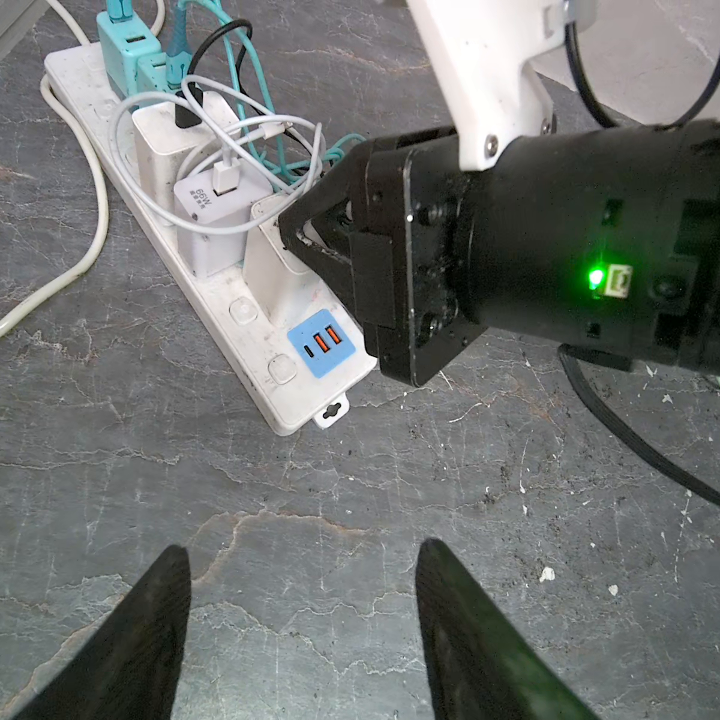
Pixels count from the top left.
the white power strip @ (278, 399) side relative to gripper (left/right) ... Left
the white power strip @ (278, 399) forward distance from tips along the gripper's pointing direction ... 13.5 centimeters
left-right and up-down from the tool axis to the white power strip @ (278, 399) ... 1.4 centimeters to the left, 4.6 centimeters down
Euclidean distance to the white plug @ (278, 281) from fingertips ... 14.6 centimeters
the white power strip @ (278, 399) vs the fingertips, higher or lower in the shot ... Higher
